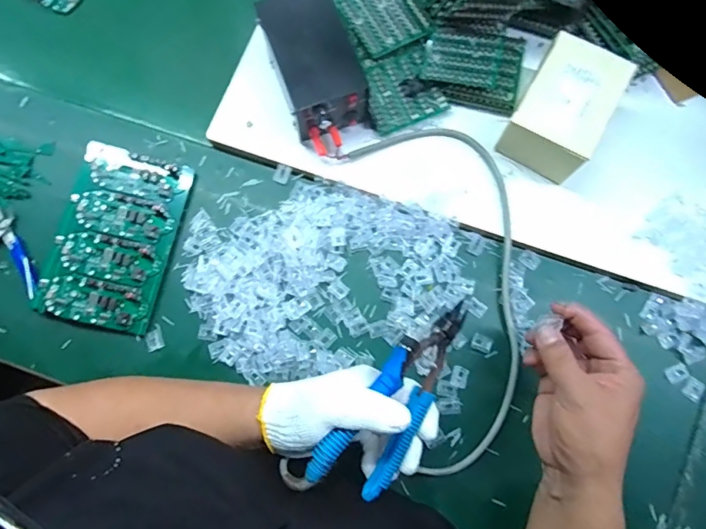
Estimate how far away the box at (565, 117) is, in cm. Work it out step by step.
Edges: (598, 45), (531, 170)
True span ≈ 15.3 cm
Span in pixels = √((598 - 531)² + (170 - 45)²) = 142 px
Focal length ≈ 450 px
Depth = focal length · true span / span in pixels = 450 · 15.3 / 142 = 48.5 cm
